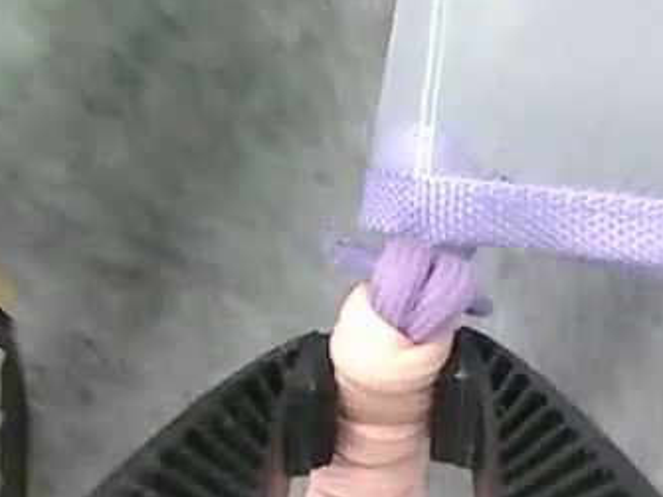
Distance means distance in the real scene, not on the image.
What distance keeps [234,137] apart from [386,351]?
0.094 metres

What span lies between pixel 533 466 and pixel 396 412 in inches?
1.19

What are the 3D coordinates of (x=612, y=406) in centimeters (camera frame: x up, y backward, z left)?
(-3.6, -19.8, -6.4)

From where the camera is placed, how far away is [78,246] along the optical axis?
0.710 ft

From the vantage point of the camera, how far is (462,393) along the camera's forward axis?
4.71 inches

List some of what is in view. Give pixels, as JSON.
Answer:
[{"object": "beaded zip cord", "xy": [373, 464]}]

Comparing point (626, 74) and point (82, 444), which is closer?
point (626, 74)

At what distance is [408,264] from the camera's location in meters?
0.124

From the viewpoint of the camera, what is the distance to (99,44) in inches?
8.18

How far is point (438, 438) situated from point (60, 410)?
0.127 metres

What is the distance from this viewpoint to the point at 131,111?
20.9 centimetres

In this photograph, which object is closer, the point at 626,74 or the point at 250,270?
the point at 626,74

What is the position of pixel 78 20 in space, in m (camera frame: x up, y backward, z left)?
(0.051, -0.208, 0.056)

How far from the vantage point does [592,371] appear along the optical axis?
0.647 feet

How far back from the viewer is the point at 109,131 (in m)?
0.211

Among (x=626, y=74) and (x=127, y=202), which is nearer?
(x=626, y=74)

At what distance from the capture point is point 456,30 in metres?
0.184

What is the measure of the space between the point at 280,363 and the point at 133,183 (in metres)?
0.100
